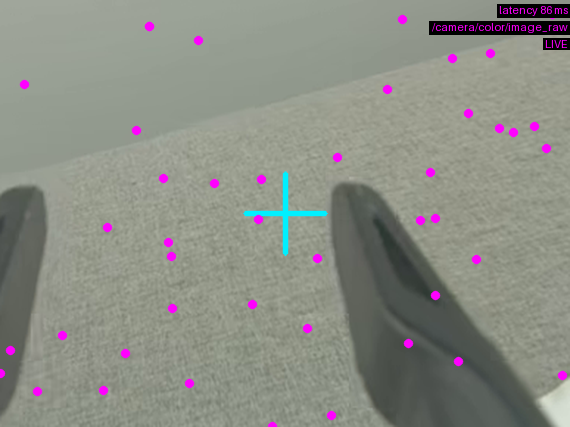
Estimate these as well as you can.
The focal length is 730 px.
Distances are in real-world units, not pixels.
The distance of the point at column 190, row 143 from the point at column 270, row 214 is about 0.071 m.
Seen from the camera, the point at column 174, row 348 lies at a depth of 0.241 m.
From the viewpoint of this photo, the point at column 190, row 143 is 0.335 m away.
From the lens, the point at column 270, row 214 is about 0.284 m away.
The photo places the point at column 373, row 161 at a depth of 0.302 m.
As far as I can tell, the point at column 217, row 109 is 0.603 m from the camera.
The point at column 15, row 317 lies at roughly 0.083 m from the camera.
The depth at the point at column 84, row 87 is 0.555 m.
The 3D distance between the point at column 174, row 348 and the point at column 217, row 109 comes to 0.387 m.
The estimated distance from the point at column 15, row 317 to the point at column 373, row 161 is 0.231 m.
